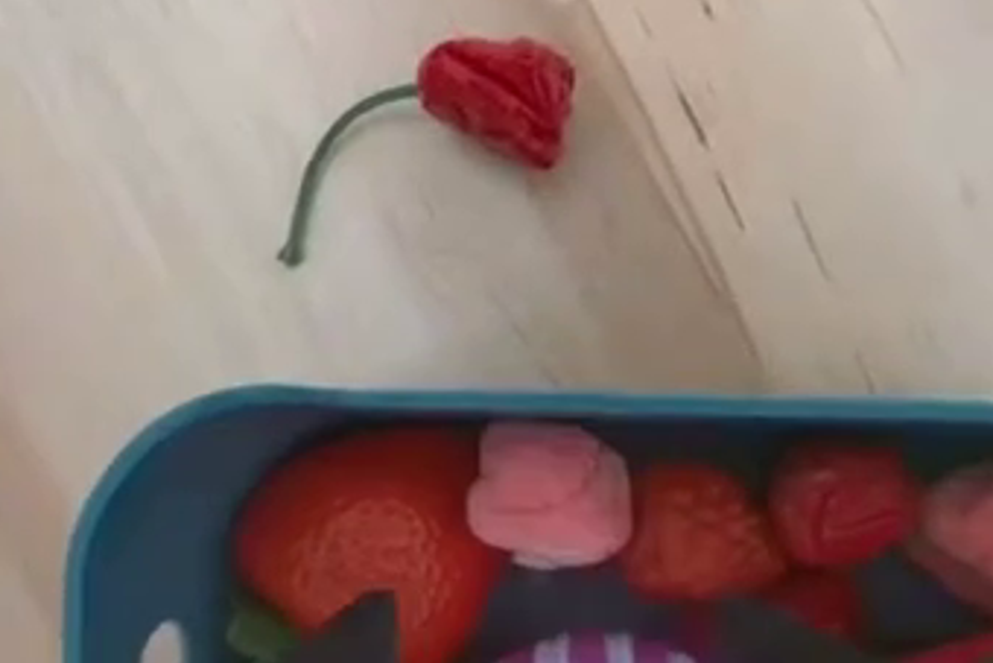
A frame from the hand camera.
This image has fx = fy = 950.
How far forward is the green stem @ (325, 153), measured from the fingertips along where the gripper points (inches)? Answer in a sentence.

The remaining forward travel before the fingers are even with the green stem @ (325, 153) is 3.1 inches.

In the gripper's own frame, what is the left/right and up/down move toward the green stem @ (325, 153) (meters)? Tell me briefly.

You'd move 0.038 meters to the left and 0.047 meters up.

